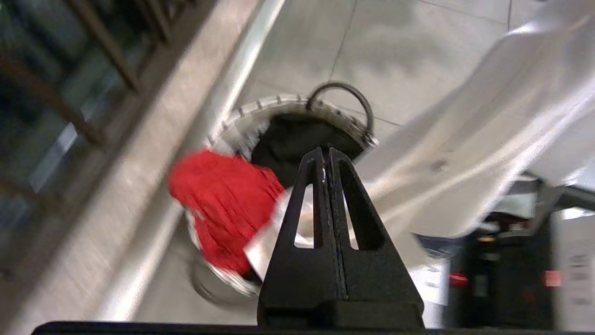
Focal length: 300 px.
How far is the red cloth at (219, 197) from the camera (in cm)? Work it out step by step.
Actual size: about 16.3 cm
Endpoints: (200, 243), (237, 156)
Size in pixels = sqrt((237 - 200)^2 + (243 - 156)^2) = 95 px
Depth = focal length * actual size / size in pixels = 300 * 16.3 / 95 = 51.5 cm
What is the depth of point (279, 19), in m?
1.093
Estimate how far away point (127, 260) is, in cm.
57.4
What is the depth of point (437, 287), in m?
0.565
